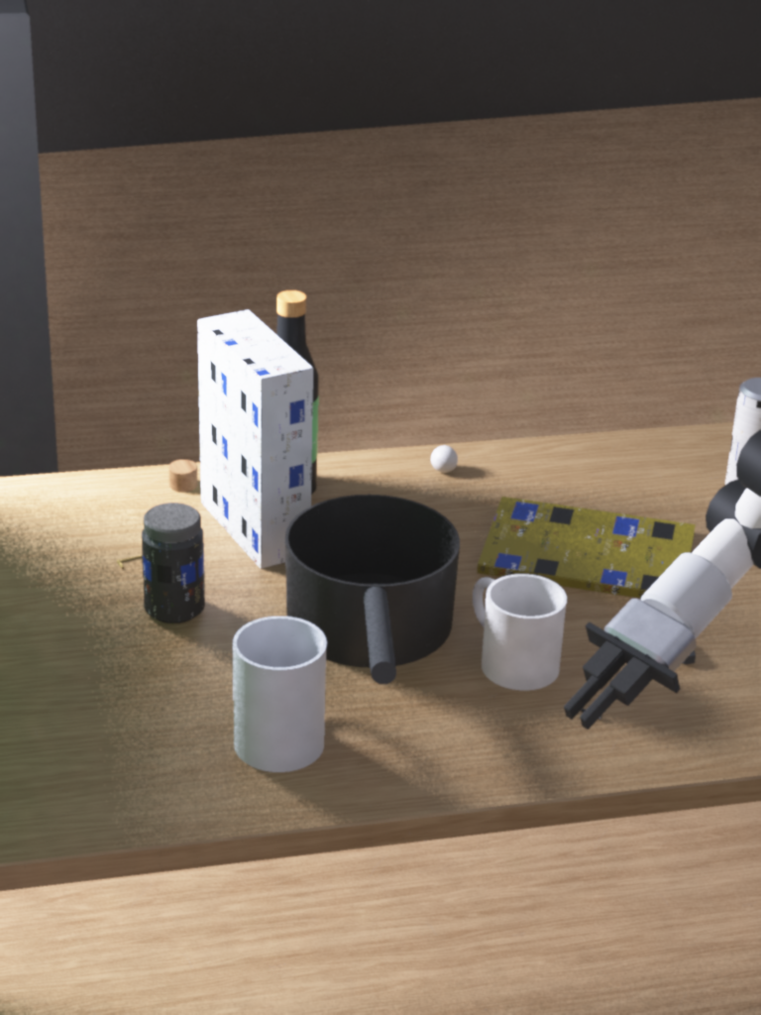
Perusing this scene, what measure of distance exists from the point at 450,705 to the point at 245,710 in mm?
216

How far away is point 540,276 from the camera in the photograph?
4.53 meters

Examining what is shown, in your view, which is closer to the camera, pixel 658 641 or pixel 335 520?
pixel 658 641

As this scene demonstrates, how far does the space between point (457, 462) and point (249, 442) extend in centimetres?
31.8

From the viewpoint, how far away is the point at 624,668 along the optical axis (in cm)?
158.7

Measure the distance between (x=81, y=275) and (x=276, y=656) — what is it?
2.92 m

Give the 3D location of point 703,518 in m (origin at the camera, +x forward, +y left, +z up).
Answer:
(2.040, -0.355, -0.013)

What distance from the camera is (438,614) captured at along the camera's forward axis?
1783 mm

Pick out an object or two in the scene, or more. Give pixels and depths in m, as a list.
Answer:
- ball (444, 459): 2.090 m
- mug (520, 629): 1.721 m

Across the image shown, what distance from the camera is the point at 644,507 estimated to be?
6.747 feet

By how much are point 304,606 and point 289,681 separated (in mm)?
194

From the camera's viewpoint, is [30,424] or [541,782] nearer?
[541,782]

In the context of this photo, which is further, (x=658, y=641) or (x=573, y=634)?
(x=573, y=634)

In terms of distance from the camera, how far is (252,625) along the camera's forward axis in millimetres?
1641

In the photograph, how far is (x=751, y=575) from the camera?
1.94 metres

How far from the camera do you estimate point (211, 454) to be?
197.4 cm

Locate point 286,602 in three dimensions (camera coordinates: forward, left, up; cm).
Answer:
(182.8, 9.2, -9.3)

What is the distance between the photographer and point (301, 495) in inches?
74.92
